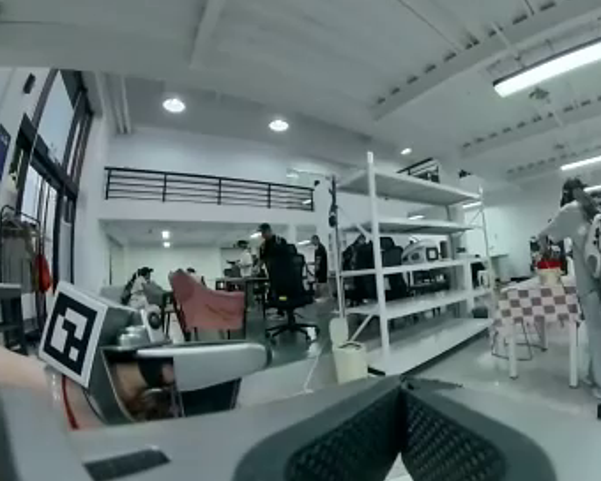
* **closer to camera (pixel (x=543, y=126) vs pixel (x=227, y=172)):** Pixel (x=543, y=126).
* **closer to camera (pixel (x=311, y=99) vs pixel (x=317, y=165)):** Pixel (x=311, y=99).
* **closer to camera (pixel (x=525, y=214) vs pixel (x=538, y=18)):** Pixel (x=538, y=18).
